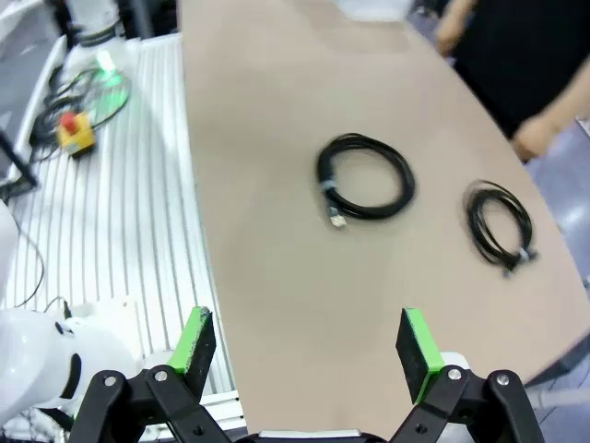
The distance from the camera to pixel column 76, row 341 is 0.321 meters.
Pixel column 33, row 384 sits 0.224 meters from the camera.
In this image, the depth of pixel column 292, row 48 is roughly 0.631 meters.
